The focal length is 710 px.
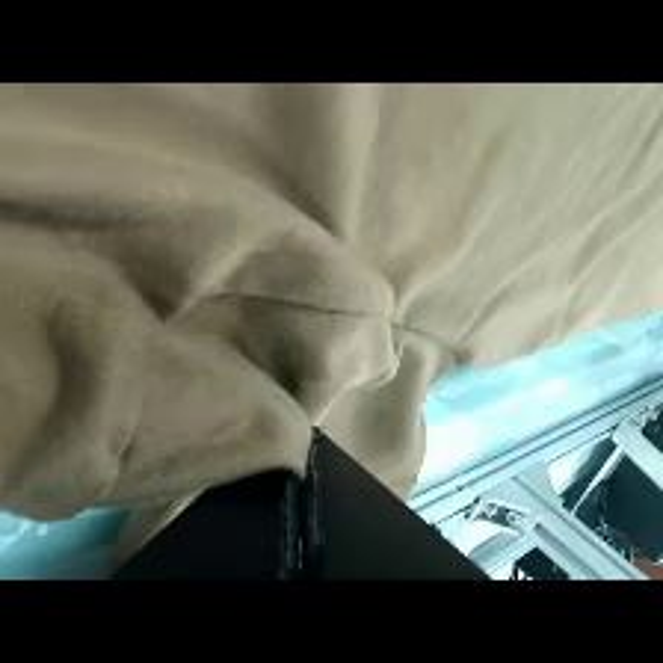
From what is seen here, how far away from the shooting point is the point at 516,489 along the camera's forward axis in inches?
16.51

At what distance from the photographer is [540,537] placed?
1.417 ft

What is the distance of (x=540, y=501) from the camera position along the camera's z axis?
42.8 cm

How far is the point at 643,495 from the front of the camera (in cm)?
55.1
